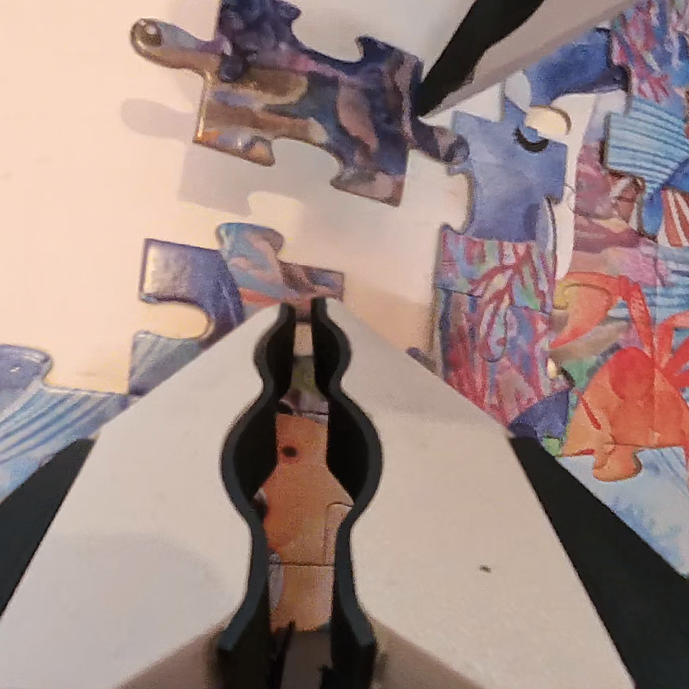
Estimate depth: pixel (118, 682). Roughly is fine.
6 cm

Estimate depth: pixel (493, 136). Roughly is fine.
18 cm

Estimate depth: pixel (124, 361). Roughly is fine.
14 cm

